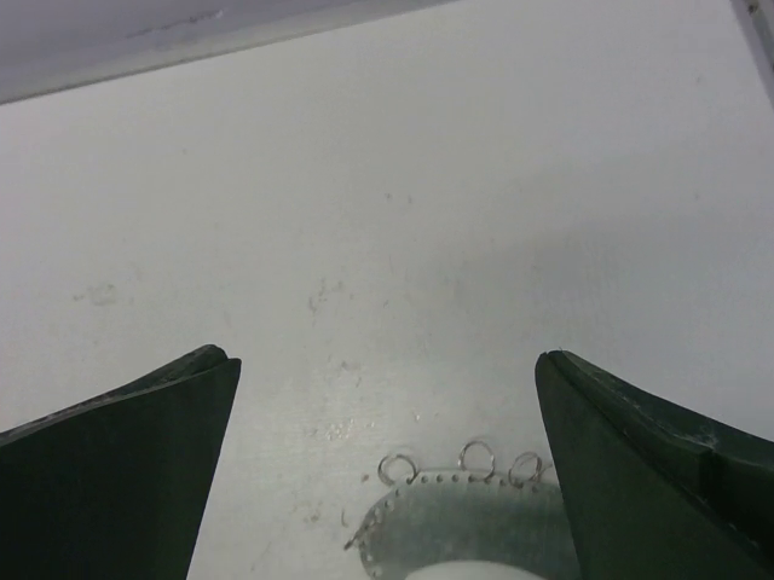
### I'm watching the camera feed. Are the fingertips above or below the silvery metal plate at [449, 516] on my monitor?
Above

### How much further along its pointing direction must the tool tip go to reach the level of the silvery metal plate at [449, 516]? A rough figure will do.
Approx. 2 cm

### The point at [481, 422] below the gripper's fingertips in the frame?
Yes

